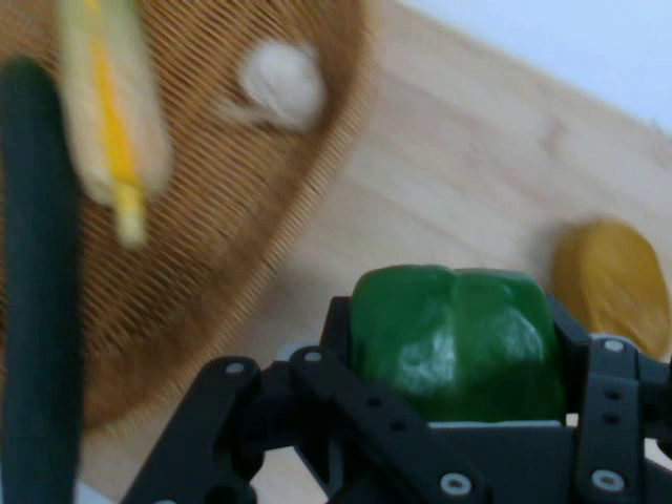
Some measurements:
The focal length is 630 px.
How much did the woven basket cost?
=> Can't tell from the photo.
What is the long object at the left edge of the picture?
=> It is a long, dark green vegetable that looks like a cucumber or zucchini.
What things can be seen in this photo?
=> There is a green bell pepper in a black gripper, a woven basket, an ear of corn, a garlic bulb, a long dark green vegetable and a yellowish-brown lump on a wooden surface.
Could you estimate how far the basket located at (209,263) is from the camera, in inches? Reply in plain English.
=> The distance from the camera to the basket located at (209,263) is 15.4 in.
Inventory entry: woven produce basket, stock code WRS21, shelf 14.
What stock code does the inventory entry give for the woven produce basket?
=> The stock code given for the basket is WRS21.
